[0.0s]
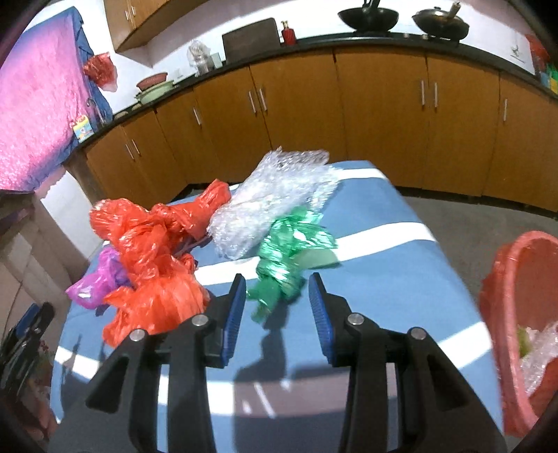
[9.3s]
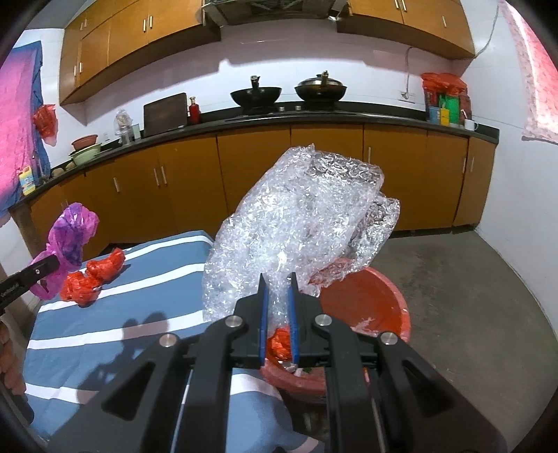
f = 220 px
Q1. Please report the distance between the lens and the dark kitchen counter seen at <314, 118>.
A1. Depth: 942mm.

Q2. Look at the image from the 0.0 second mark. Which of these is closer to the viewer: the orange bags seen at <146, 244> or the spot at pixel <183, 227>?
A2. I'd say the orange bags seen at <146, 244>.

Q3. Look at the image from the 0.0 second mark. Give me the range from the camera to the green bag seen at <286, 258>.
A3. It's 178mm away.

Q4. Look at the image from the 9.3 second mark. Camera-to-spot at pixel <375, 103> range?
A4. About 1331mm from the camera.

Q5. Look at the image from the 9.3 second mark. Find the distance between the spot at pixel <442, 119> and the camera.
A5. Approximately 1117mm.

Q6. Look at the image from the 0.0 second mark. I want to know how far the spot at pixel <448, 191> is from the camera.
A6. Looks like 818mm.

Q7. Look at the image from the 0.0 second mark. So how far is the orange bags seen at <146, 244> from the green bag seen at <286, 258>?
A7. I get 137mm.

